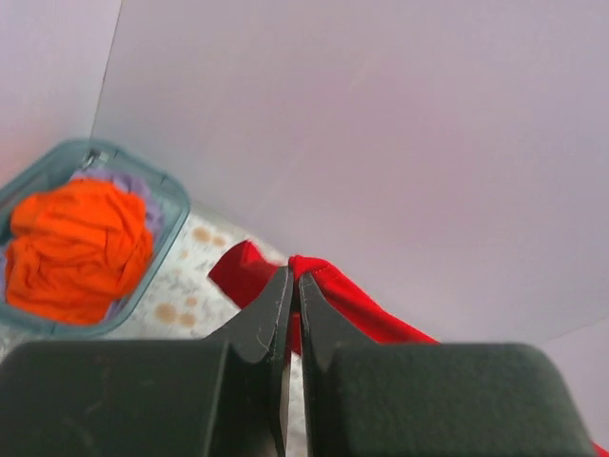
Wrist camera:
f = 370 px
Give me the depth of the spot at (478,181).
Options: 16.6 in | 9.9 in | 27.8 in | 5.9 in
27.8 in
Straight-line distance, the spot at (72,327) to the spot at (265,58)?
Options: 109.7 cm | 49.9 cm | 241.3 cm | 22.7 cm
49.9 cm
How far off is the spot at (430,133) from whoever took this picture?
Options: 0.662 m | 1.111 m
0.662 m
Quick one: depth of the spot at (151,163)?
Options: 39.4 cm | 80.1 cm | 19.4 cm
80.1 cm
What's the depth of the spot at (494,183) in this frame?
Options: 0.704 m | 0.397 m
0.704 m
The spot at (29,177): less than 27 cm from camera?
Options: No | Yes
No
